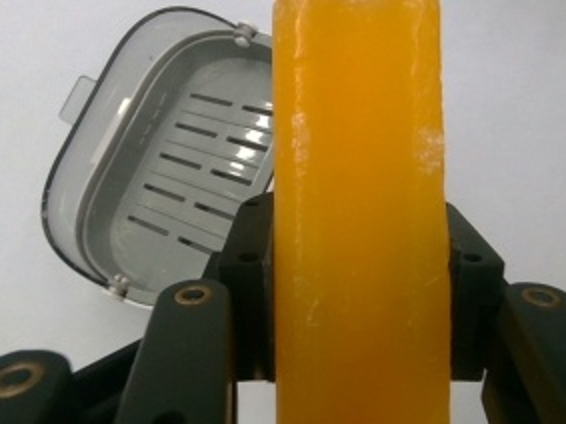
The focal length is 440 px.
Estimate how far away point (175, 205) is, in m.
0.195
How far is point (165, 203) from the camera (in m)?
0.197
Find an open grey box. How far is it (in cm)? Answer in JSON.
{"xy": [161, 171], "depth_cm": 20.3}
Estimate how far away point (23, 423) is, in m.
0.052
